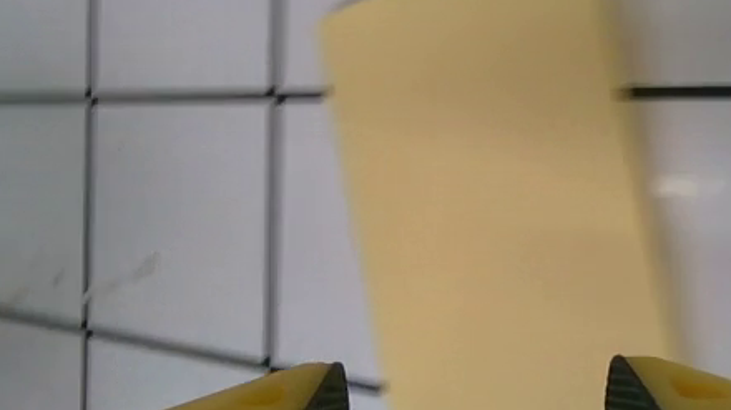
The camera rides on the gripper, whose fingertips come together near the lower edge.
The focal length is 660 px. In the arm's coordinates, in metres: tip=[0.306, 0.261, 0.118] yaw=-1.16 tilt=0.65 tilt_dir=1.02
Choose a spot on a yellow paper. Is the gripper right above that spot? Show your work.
Yellow paper: pixel (502, 223)
Where the gripper would land: (622, 285)
Offset right in the picture: about -0.036 m
Offset up in the picture: about 0.018 m
Picture right, in the arm's axes = (cos(yaw), sin(yaw)) = (cos(-1.16), sin(-1.16)) = (0.399, -0.917)
Picture up, in the arm's axes = (-sin(yaw), cos(yaw)) = (0.917, 0.399)
Move = offset right * picture right + offset up * picture up = -0.036 * (0.399, -0.917) + 0.018 * (0.917, 0.399) = (0.002, 0.040) m
Target = tip + move = (0.306, 0.261) + (0.002, 0.040) = (0.308, 0.301) m
Length of the move = sqrt(0.002^2 + 0.040^2) = 0.040 m
Lined up (within 0.02 m)? 0.040 >= 0.02, so no
